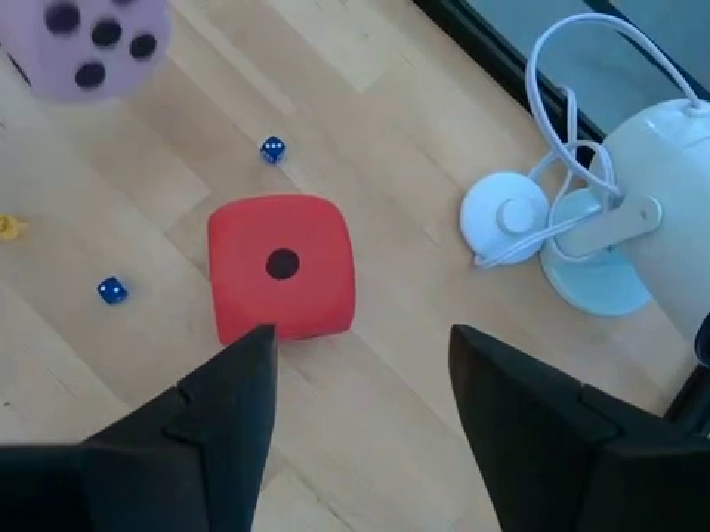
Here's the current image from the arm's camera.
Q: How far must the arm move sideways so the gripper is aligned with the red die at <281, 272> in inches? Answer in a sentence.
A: Compared with the fingertips, the red die at <281, 272> sits off to the side by 1.3 in to the left.
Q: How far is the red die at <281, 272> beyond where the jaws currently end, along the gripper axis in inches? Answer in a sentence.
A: Only counting the approach direction, the red die at <281, 272> is forward of the fingertip plane by 5.7 in.
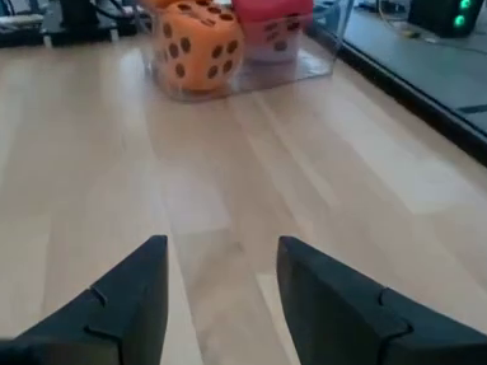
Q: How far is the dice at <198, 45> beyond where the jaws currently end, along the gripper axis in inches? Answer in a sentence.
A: Only counting the approach direction, the dice at <198, 45> is forward of the fingertip plane by 14.8 in.
